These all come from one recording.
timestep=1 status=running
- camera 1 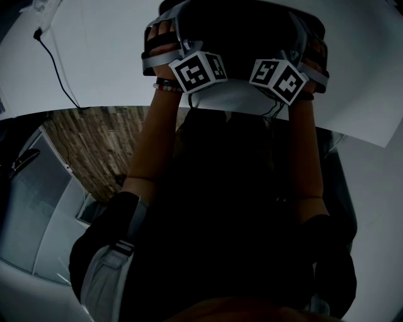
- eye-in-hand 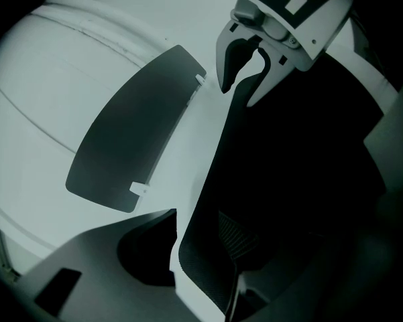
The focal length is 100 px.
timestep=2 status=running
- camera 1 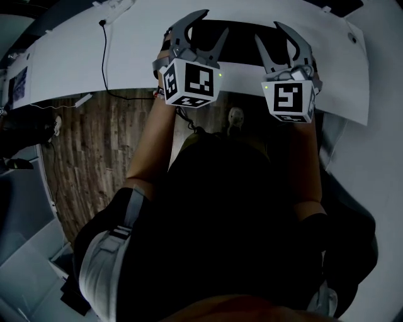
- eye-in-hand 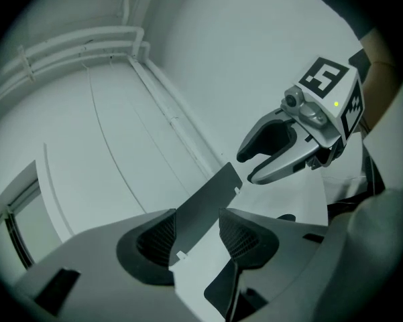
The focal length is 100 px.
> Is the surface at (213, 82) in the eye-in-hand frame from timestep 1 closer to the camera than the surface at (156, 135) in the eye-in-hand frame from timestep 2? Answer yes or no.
Yes
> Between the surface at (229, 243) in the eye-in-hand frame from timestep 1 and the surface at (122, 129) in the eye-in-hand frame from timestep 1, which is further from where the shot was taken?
The surface at (122, 129) in the eye-in-hand frame from timestep 1
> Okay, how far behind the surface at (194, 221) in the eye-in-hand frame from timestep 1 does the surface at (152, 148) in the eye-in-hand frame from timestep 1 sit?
21.1 cm
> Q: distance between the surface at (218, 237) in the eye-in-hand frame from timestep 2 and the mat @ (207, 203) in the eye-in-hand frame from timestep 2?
22.9 cm
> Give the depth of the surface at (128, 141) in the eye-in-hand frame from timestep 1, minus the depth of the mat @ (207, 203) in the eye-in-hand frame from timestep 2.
-37.4 cm
